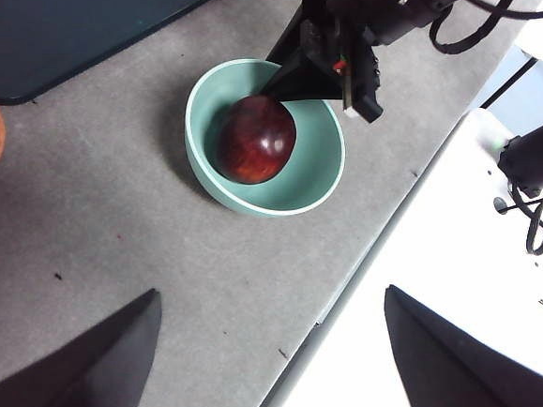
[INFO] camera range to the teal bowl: 0.326 meters
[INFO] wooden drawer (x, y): Wooden drawer not visible
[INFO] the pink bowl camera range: Not visible
